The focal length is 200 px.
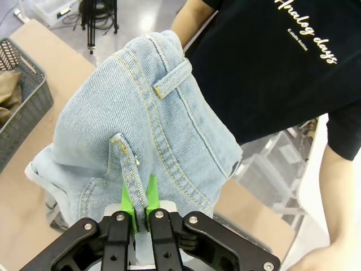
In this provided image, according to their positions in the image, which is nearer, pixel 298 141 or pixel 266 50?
pixel 266 50

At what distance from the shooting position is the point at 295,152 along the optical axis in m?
1.648

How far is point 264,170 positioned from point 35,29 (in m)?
1.681

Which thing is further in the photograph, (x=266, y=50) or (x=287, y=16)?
(x=266, y=50)

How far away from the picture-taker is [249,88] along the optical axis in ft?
1.307

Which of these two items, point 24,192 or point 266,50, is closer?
point 266,50

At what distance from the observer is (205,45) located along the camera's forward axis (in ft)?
1.400

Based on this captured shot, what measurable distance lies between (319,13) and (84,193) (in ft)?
1.277

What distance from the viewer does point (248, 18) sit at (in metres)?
0.312

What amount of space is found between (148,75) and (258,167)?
156.3 cm

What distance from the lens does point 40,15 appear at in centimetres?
129.5

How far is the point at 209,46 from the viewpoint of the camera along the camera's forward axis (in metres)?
0.415

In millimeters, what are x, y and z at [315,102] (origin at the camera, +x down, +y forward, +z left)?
(-70, 324, -254)

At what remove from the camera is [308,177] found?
674mm

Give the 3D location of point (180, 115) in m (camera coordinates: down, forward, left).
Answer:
(-0.018, 0.146, 0.000)

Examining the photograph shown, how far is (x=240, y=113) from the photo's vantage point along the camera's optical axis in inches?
18.42

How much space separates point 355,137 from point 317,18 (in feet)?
0.744
